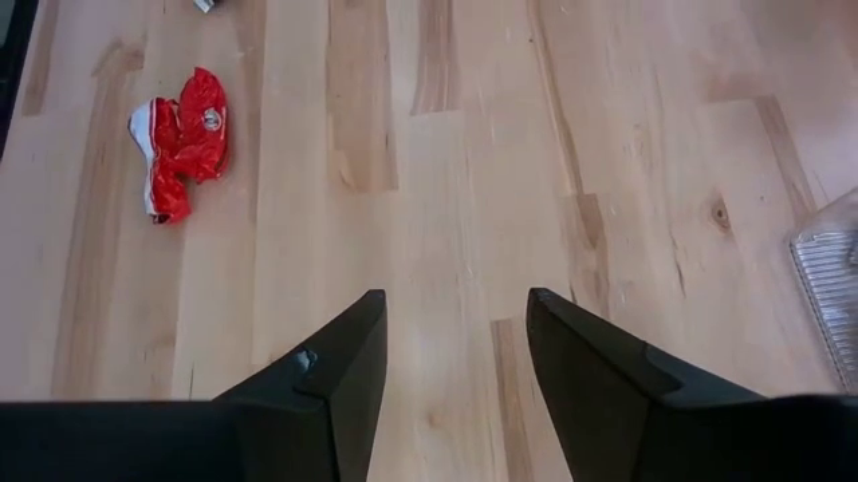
- How far left/right must the TCP travel to sit in line with the red candy at pixel (x=177, y=129)? Give it in inches. Answer in JSON. Positive means right.
- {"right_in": -6.5}
- Is the red candy at pixel (x=177, y=129) still farther away than 4 inches along the line the tool tip is pointing? Answer in JSON.
- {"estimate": true}
- Which vertical way does the arm shift, in its camera's picture, to aim straight at the red candy at pixel (x=177, y=129)? Answer in JSON.
- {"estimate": "up"}
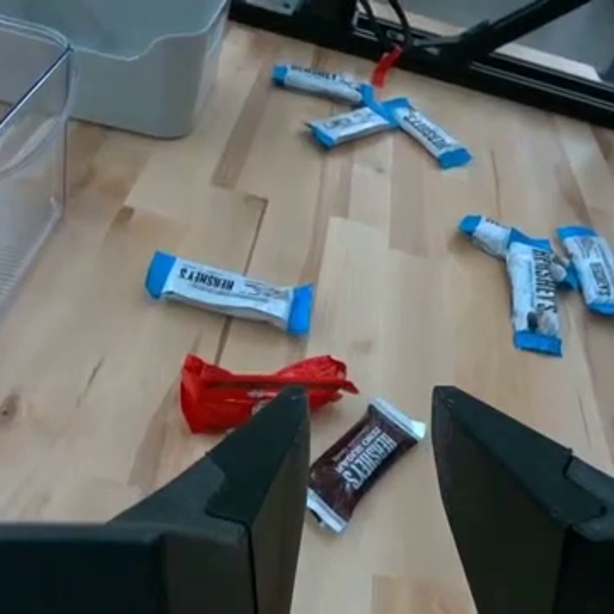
- How far left/right must the TCP travel to sit in line with the red candy at pixel (x=224, y=394)? Give it in inches. Answer in JSON. Use signs: + is right.
- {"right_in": -2.2}
- Is the brown candy at pixel (x=364, y=452) still farther away than 3.2 inches along the line the tool tip is pointing? Answer in JSON.
- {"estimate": true}
- Which vertical way does the arm shift, in its camera's picture, to aim straight at the brown candy at pixel (x=364, y=452)? Answer in JSON.
- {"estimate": "down"}
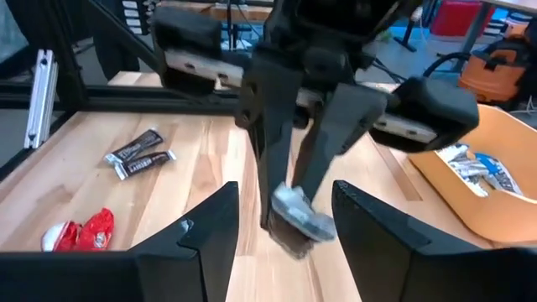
- How far left/right must the TCP travel to sit in line with the bright red candy at pixel (x=97, y=229)? Give it in inches. Answer in JSON. Positive means right.
- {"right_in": -7.1}
- Is the bright red candy at pixel (x=97, y=229) still farther away than 8.9 inches along the line the tool tip is pointing? Answer in JSON.
- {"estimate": false}
- Which vertical way does the arm shift, in its camera's picture, to aim straight at the bright red candy at pixel (x=97, y=229)? Answer in JSON.
- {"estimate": "down"}
